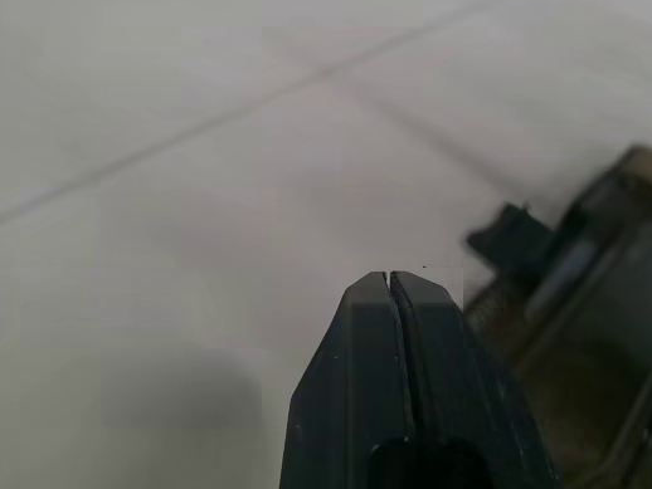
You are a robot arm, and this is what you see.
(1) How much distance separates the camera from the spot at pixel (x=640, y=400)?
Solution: 5.1 inches
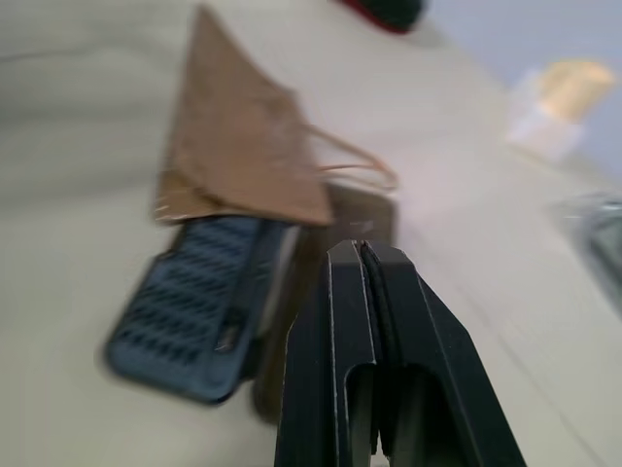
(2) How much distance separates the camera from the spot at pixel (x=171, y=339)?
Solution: 9.1 inches
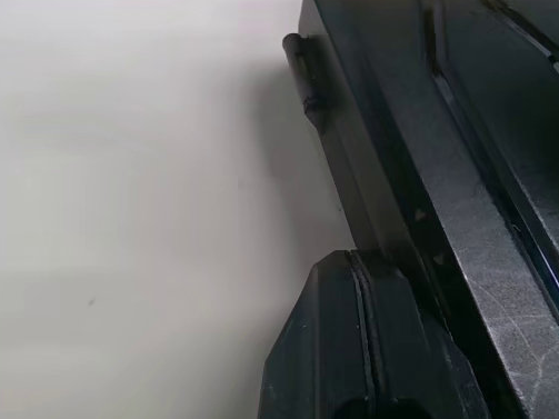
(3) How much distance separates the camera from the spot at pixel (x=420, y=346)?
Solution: 2.4 inches
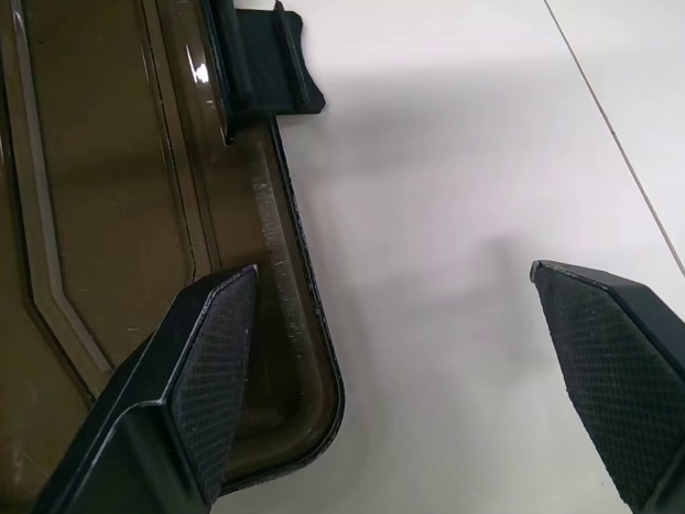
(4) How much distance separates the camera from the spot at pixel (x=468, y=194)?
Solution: 5.2 inches
